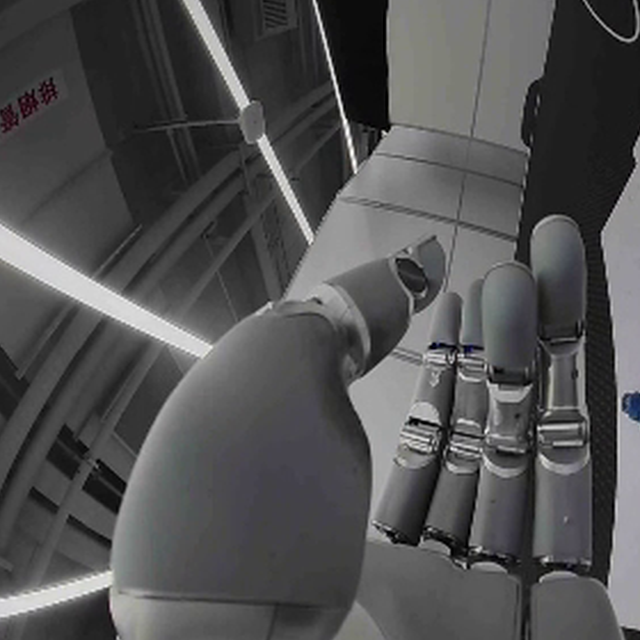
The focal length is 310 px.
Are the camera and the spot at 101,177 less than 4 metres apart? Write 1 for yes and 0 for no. 1
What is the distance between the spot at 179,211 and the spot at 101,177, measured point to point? ~0.55 metres.
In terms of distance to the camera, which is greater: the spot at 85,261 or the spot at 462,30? The spot at 85,261.
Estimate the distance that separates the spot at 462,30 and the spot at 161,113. ~1.90 metres.
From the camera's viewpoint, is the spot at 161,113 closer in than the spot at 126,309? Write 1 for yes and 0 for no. 0
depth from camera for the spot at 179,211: ~1.87 metres.
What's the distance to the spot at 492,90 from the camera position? ~1.22 metres.
